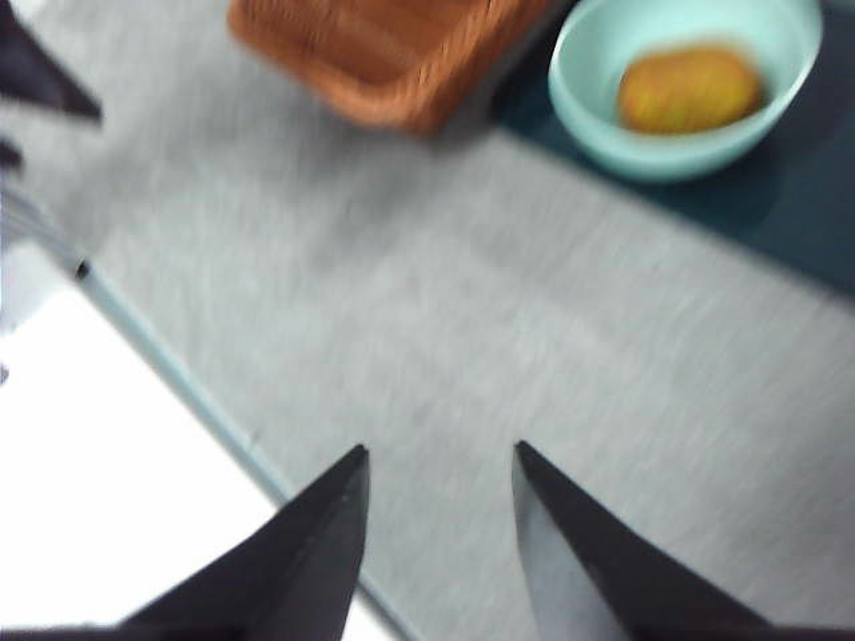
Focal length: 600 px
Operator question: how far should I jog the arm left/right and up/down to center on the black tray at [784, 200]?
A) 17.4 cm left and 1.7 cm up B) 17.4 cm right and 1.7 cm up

B) 17.4 cm right and 1.7 cm up

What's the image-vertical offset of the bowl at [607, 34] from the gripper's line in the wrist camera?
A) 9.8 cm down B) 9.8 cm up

B) 9.8 cm up

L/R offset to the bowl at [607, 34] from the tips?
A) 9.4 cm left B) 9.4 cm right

B) 9.4 cm right

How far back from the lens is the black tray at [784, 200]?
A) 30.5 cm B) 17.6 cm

A) 30.5 cm

